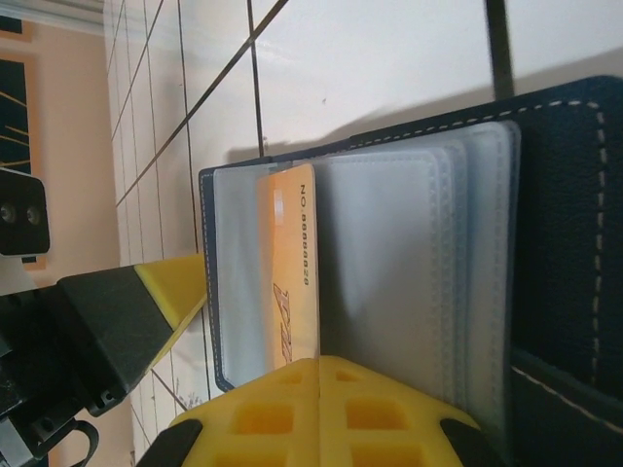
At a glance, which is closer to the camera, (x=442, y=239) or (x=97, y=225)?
(x=442, y=239)

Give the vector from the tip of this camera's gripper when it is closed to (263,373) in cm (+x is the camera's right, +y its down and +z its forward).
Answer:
(-2.0, 1.5, 4.7)

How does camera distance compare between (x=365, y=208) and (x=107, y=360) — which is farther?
(x=107, y=360)

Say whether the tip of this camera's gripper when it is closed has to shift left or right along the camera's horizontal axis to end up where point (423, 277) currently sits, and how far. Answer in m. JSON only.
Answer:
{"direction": "right", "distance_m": 0.020}

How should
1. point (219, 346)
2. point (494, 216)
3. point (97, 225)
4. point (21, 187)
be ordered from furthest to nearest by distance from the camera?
point (97, 225), point (21, 187), point (219, 346), point (494, 216)

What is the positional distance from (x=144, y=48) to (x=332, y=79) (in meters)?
0.297

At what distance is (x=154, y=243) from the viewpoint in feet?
1.138

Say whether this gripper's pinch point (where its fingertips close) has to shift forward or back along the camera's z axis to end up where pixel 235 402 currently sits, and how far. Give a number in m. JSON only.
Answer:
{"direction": "back", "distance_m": 0.023}

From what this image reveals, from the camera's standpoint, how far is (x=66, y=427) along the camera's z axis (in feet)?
0.552

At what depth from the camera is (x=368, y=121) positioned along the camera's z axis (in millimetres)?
99

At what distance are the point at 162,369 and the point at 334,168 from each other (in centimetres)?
33.3

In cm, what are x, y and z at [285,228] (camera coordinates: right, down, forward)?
(-0.7, -0.3, 10.5)

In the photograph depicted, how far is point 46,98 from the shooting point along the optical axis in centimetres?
59.2

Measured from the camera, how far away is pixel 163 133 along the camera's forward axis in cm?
29.5

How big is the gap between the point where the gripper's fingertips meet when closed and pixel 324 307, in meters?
0.018

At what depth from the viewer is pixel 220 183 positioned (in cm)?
15.3

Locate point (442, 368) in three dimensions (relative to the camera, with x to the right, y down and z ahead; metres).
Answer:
(0.025, 0.025, 0.073)

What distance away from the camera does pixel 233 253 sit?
15.1 cm

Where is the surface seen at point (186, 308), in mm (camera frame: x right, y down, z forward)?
(-59, 33, 180)

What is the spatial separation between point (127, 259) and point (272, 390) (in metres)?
0.502

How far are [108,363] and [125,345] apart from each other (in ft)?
0.035

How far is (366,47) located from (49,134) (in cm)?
65.6

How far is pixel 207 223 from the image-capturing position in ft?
0.541

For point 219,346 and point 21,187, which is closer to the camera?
point 219,346

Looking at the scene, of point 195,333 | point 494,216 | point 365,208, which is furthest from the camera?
point 195,333

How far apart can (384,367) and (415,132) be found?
0.052 m

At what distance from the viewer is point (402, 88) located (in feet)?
0.293
